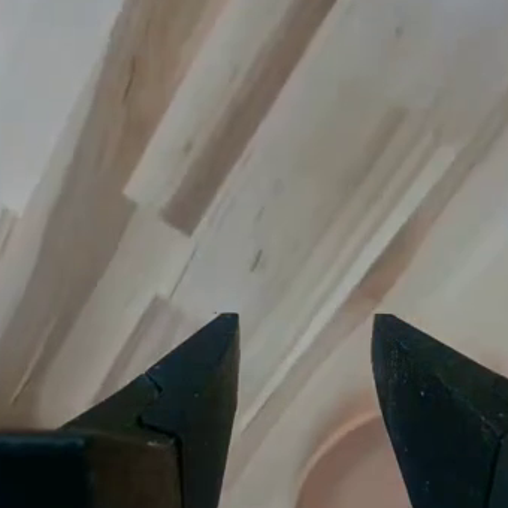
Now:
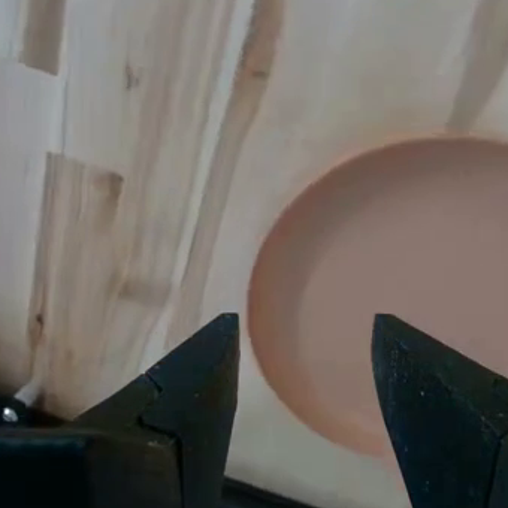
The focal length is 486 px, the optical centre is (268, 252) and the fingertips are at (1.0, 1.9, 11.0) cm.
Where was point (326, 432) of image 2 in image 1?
out of view
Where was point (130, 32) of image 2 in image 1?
[272, 227]
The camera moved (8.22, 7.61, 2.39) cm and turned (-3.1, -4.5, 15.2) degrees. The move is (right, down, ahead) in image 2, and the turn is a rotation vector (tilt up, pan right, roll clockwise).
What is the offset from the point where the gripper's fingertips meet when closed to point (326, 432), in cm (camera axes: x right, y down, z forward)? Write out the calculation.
In image 1: out of view, so can't triangulate
Depth by eye ≈ 28.3 cm
Right of the camera = (x - centre x) * depth / focal length = (326 - 268) * 28.3 / 486 = 3.4 cm
Down from the camera = (y - centre y) * depth / focal length = (432 - 252) * 28.3 / 486 = 10.5 cm
Offset = (right, down, depth) - fingertips = (3.4, 10.5, 28.3) - (1.0, 1.9, 11.0) = (2.4, 8.6, 17.3) cm
Would closing now pinch that exact spot? no
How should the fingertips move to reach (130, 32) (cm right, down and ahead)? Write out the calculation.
In image 1: (272, 227)
Lens distortion: small
With the camera's turn undone = (272, 227) rotated by (3.1, 4.5, -15.2) degrees = (300, 195)
Shift in x = 300 - 130 = 170 px
Pixels from centre = 300 - 268 = 32 px
Depth = (focal length * move right - pixels from centre * move ahead) / shift = (486 * 8.22 - 32 * 2.39) / 170 = (3994.92 - 76.48) / 170 = 3918.44 / 170 = 23.0 cm
Right of the camera = (x - centre x) * depth / focal length = (130 - 268) * 23.0 / 486 = -6.5 cm
Down from the camera = (y - centre y) * depth / focal length = (32 - 252) * 23.0 / 486 = -10.4 cm
Offset = (right, down, depth) - fingertips = (-6.5, -10.4, 23.0) - (1.0, 1.9, 11.0) = (-7.5, -12.3, 12.0) cm
Would closing now pinch that exact spot? no
